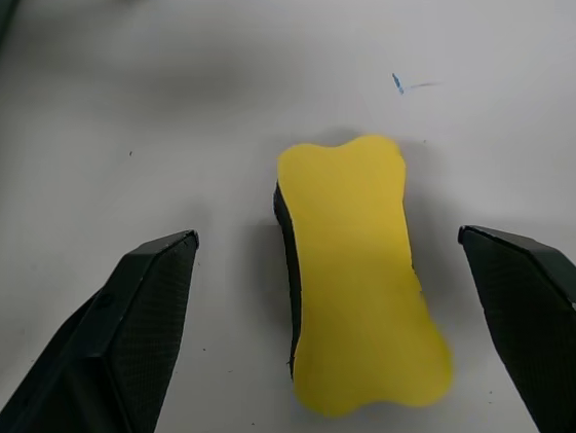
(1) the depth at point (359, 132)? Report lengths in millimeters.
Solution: 131 millimeters
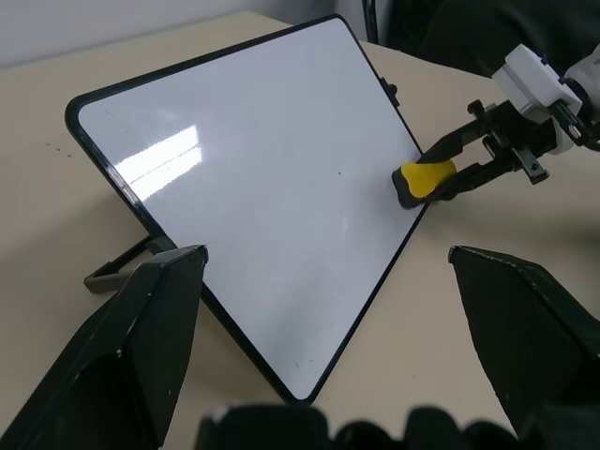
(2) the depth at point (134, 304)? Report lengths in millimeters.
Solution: 64 millimeters
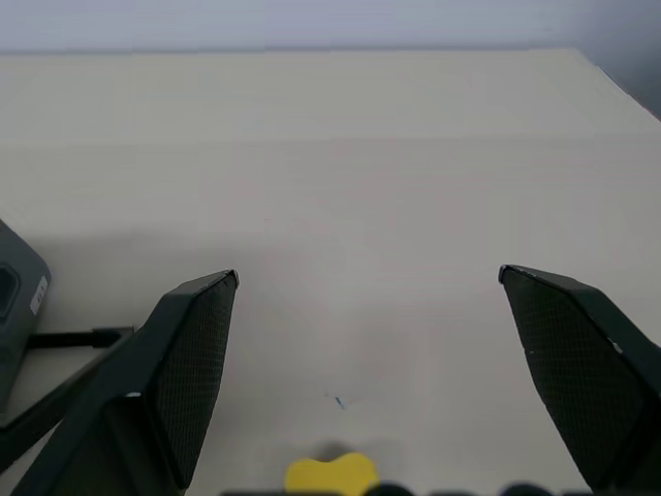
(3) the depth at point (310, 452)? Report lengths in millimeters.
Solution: 179 millimeters
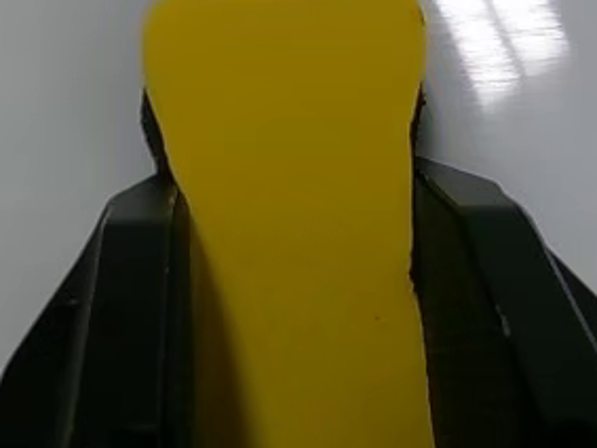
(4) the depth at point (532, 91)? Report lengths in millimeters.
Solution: 110 millimeters
